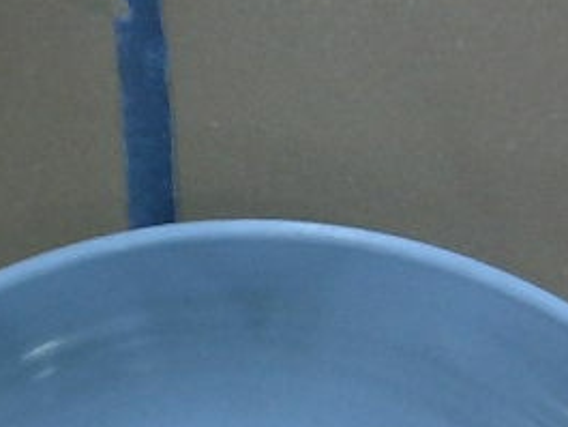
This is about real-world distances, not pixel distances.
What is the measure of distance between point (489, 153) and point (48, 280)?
0.09 meters

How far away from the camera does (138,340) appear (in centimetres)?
17.1

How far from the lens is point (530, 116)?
7.73 inches

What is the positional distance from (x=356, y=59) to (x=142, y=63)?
0.134ft

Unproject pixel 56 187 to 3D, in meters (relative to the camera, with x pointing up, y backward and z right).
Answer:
(0.005, -0.182, -0.042)

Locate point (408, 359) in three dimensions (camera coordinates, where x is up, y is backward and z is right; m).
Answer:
(-0.025, -0.175, 0.021)

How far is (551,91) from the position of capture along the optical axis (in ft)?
0.65

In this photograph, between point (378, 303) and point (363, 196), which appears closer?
point (378, 303)

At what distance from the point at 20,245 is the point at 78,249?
0.092ft

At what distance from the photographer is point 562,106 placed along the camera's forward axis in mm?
198

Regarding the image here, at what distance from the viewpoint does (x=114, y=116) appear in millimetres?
186

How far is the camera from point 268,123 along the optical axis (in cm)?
19.0

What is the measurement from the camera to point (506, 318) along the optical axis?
6.56 inches

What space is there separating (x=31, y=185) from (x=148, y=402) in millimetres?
46

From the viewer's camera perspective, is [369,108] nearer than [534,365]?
No

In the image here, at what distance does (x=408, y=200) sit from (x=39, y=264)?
7.2 centimetres

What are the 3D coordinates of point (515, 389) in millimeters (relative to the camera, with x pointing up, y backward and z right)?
(-30, -174, 39)

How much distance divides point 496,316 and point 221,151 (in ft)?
0.19

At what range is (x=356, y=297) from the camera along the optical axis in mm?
168

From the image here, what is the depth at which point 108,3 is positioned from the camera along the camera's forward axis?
190 millimetres

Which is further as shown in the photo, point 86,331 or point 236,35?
point 236,35
